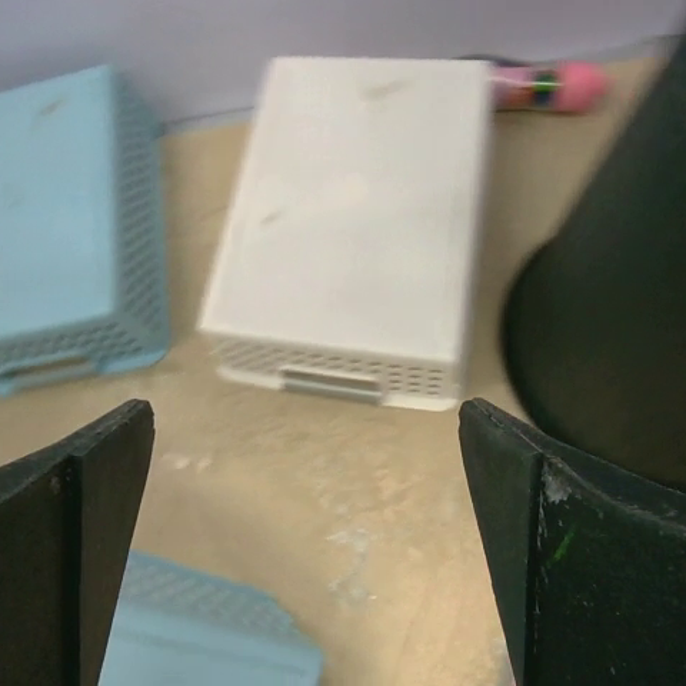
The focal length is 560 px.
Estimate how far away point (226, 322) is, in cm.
41.2
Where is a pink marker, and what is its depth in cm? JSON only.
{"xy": [572, 86], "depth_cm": 49.2}
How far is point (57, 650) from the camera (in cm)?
9.4
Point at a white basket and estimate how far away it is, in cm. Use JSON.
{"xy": [339, 293], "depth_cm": 40.5}
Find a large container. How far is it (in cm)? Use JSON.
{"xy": [632, 317], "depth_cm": 26.9}
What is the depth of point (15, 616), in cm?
8.1
